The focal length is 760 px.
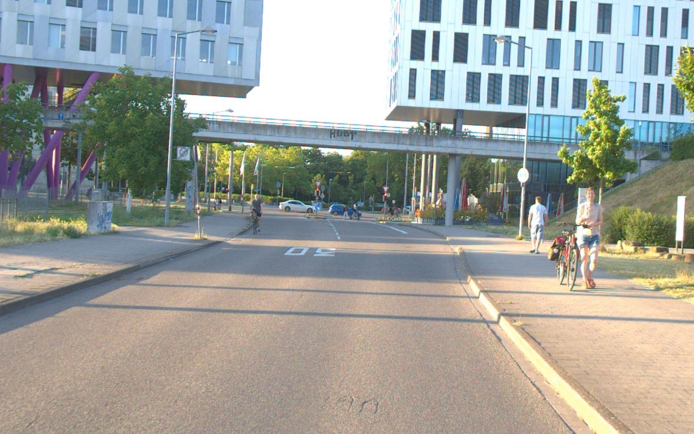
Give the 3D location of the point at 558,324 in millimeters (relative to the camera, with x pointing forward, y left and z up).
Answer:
(9724, -2694, -1308)

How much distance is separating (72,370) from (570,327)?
19.2ft

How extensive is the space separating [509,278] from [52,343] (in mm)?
9920

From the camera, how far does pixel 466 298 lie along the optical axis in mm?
13101

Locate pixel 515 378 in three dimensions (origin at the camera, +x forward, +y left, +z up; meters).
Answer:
(7.08, -1.57, -1.43)

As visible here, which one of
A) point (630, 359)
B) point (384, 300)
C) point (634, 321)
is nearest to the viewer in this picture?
point (630, 359)

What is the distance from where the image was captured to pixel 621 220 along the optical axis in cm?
3558

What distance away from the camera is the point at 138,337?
28.7 feet

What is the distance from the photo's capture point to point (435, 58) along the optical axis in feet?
232

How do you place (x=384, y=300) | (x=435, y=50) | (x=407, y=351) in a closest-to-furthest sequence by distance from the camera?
(x=407, y=351) → (x=384, y=300) → (x=435, y=50)

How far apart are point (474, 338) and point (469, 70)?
2533 inches

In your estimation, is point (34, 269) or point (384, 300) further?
point (34, 269)

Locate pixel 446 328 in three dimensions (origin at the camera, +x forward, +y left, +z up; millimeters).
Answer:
(9730, -1271, -1358)

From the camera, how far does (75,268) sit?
1533cm

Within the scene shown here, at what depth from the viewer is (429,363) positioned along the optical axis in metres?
7.63

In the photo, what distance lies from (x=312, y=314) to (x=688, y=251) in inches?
887

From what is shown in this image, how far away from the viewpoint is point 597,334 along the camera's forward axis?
356 inches

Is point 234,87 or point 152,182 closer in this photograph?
point 152,182

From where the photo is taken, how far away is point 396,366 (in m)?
7.52

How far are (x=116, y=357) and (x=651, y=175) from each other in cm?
5320

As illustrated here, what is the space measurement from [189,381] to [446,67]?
2629 inches

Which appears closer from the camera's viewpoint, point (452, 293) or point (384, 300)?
point (384, 300)

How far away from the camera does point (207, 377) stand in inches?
272
